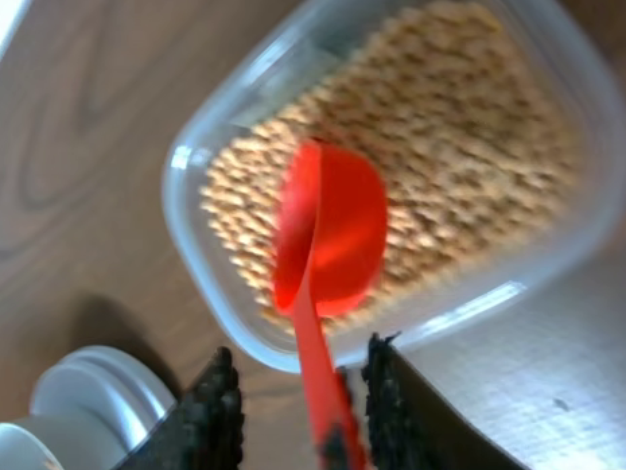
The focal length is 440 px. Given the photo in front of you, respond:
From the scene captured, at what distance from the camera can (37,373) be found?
39.0cm

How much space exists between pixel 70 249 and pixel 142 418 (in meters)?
0.147

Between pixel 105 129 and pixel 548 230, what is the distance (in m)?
0.282

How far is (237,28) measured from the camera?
0.244 metres

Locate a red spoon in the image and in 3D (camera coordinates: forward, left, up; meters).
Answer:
(334, 221), at (0.150, -0.007, 0.005)

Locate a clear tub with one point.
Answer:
(186, 194)

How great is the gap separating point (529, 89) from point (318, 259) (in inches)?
3.52

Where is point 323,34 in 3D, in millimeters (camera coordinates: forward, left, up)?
(159, -4, 73)

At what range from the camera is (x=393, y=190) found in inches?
6.77

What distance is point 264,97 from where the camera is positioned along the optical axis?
17.4 cm

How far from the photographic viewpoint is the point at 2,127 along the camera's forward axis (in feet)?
1.160

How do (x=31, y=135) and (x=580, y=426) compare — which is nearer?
(x=580, y=426)

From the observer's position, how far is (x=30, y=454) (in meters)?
0.309

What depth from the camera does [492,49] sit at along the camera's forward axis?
0.149m

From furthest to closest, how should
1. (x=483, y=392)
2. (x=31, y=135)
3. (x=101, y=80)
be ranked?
(x=31, y=135) > (x=101, y=80) > (x=483, y=392)

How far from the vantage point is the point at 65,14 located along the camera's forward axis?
30.0 centimetres

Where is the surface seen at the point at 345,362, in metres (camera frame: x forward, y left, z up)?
(0.170, -0.012, -0.049)

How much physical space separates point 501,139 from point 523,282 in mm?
50

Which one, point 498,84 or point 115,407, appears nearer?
point 498,84
